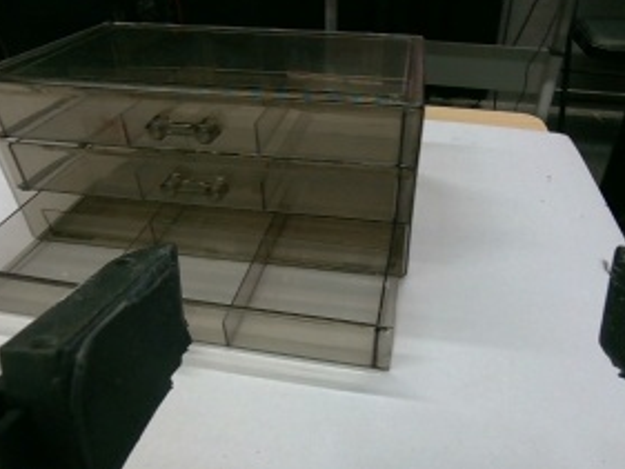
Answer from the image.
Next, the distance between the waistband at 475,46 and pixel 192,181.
waistband not visible
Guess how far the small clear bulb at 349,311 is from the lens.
not visible
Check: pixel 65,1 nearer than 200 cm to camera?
yes
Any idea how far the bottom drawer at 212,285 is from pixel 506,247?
18 cm
